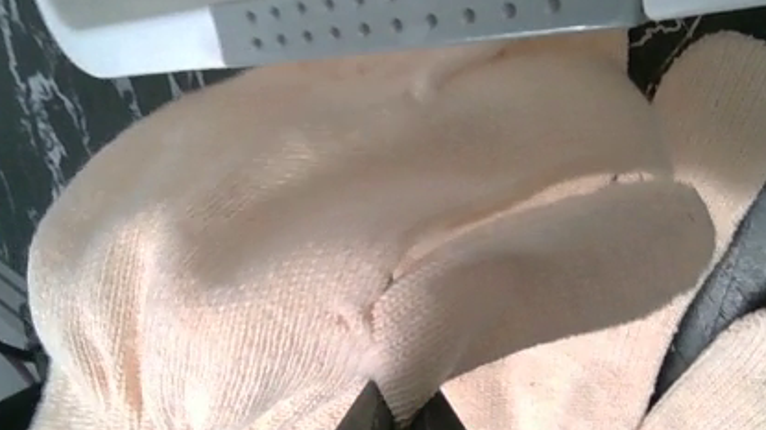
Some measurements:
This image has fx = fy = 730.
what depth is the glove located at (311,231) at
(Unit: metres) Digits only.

0.134

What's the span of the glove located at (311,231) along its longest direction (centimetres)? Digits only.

14.9

